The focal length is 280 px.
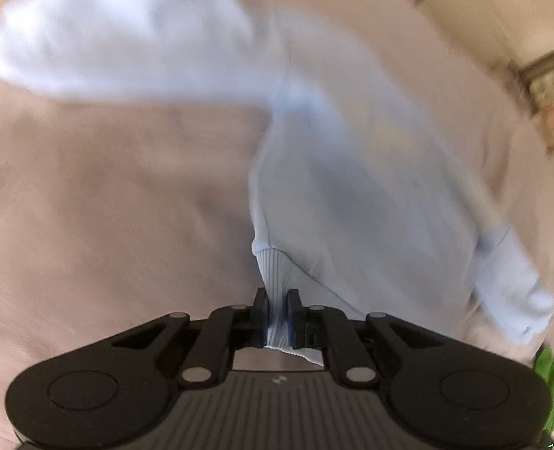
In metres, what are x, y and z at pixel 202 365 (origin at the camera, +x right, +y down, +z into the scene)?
(-0.019, 0.036, 0.062)

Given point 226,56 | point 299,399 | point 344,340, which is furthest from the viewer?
point 226,56

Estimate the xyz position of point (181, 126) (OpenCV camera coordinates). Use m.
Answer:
(-0.073, -0.076, 0.195)

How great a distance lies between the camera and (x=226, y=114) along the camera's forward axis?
0.712 feet

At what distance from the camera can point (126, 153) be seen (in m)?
0.168

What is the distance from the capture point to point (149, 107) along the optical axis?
184 mm

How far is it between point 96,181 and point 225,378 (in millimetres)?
156

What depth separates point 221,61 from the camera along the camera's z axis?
0.229m

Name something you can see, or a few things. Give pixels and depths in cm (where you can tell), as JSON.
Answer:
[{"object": "beige bedcover", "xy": [117, 212], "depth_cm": 15.6}, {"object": "pale blue sweatshirt", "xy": [361, 196]}]

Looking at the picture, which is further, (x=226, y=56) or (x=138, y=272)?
(x=226, y=56)

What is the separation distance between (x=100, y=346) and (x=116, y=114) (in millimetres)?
172

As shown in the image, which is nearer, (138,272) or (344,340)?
(344,340)

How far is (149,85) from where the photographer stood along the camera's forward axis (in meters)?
0.190

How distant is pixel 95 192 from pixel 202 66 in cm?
15.0

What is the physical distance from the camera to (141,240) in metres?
0.160

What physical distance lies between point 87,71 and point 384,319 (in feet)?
0.827

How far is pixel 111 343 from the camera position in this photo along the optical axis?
6.7cm

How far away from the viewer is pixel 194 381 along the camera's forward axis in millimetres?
56
